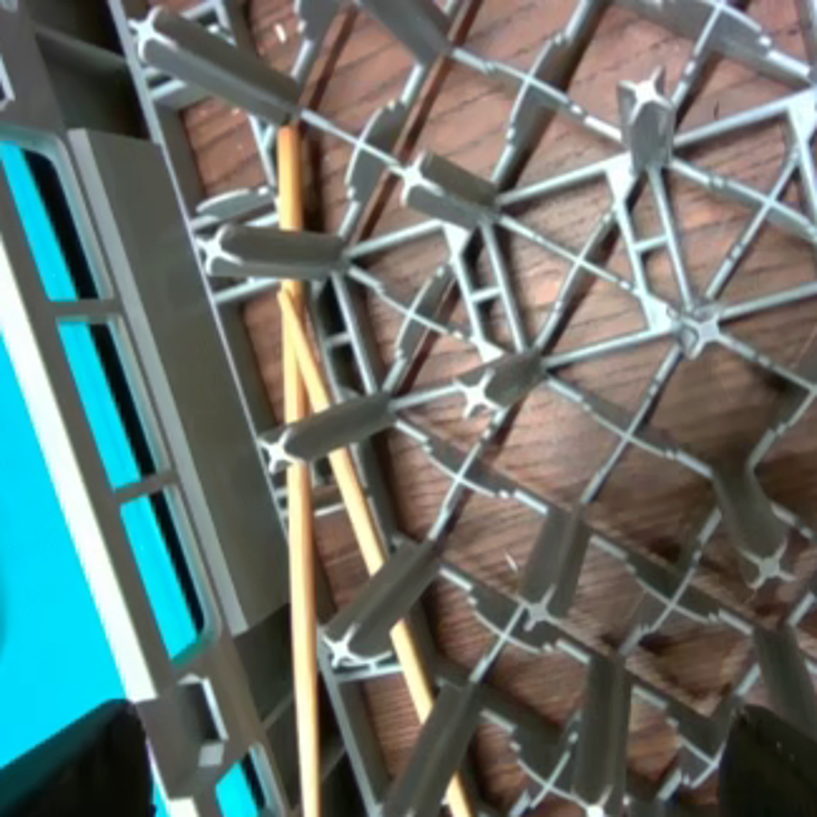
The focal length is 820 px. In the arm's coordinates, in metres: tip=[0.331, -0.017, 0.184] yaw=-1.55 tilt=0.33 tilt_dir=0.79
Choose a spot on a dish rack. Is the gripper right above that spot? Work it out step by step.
Dish rack: at (715, 328)
Where the gripper would land: (565, 450)
Gap right in the image ≈ 0.045 m
Gap up in the image ≈ 0.042 m
Image right, in the arm's axes = (cos(yaw), sin(yaw)) = (cos(-1.55), sin(-1.55)) = (0.021, -1.000)
Image up, in the arm's axes = (-sin(yaw), cos(yaw)) = (1.000, 0.021)
Move = gap right · image right + gap up · image up = 0.045 · (0.021, -1.000) + 0.042 · (1.000, 0.021) = (0.043, -0.044) m
Target = tip + move = (0.331, -0.017) + (0.043, -0.044) = (0.374, -0.061) m
Distance to move = √(0.043² + (-0.044)²) = 0.062 m
Lined up (within 0.02 m)? 0.062 ≥ 0.02, so no
